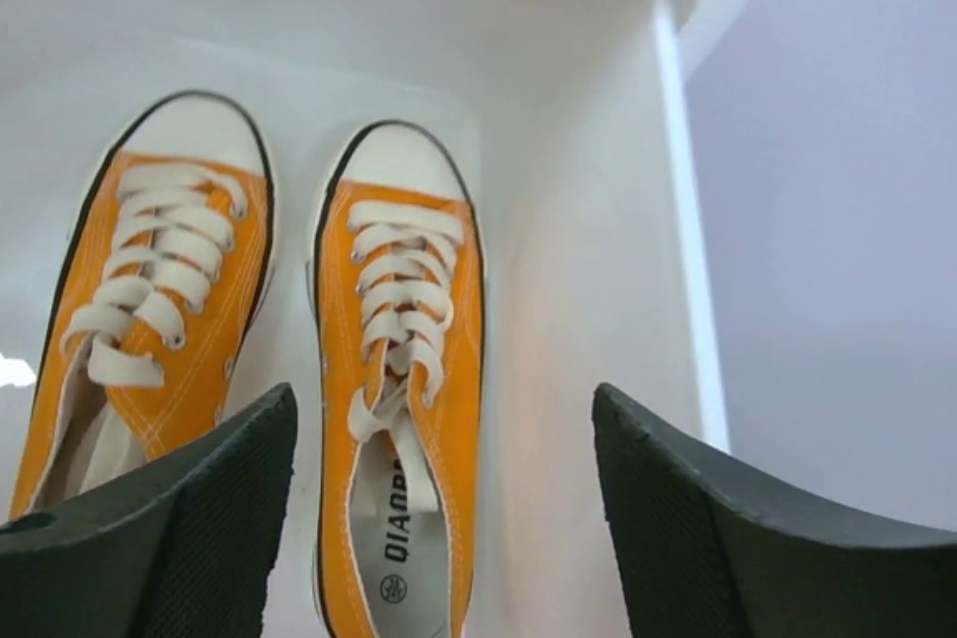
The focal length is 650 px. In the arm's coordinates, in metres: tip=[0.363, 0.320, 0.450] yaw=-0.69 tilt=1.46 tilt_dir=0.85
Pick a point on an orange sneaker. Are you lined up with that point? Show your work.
Orange sneaker: at (171, 258)
Spot straight below the gripper: (349, 546)
Gap right in the image ≈ -0.084 m
Gap up in the image ≈ 0.093 m
Image right, in the arm's axes = (cos(yaw), sin(yaw)) = (cos(-0.69), sin(-0.69)) = (0.771, -0.637)
Image up, in the arm's axes = (-sin(yaw), cos(yaw)) = (0.637, 0.771)
Move = gap right · image right + gap up · image up = -0.084 · (0.771, -0.637) + 0.093 · (0.637, 0.771) = (-0.006, 0.125) m
Goal = tip + move = (0.363, 0.320) + (-0.006, 0.125) = (0.357, 0.445) m
Length of the move = √((-0.006)² + 0.125²) = 0.125 m
Lined up (within 0.02 m)? 0.125 ≥ 0.02, so no
